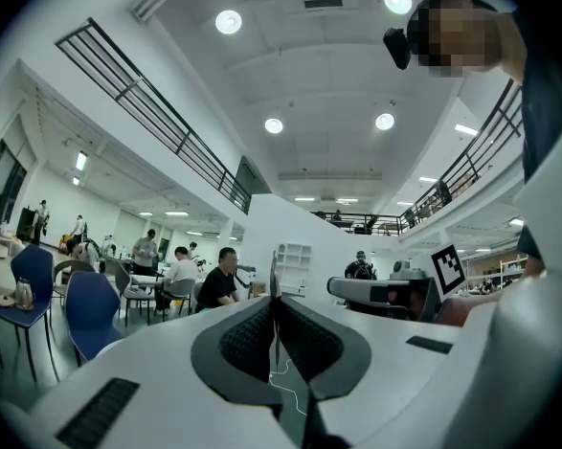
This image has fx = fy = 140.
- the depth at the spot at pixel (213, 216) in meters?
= 5.02
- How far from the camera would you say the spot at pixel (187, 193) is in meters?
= 2.84
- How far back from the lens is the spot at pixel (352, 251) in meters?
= 4.08
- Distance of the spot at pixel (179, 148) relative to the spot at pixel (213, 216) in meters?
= 2.90
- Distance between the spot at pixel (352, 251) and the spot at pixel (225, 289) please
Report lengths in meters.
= 3.78
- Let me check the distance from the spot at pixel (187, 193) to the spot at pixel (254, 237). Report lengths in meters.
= 2.53
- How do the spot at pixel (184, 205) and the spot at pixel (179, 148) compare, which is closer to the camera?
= spot at pixel (179, 148)
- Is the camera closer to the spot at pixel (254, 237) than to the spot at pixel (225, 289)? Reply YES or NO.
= NO
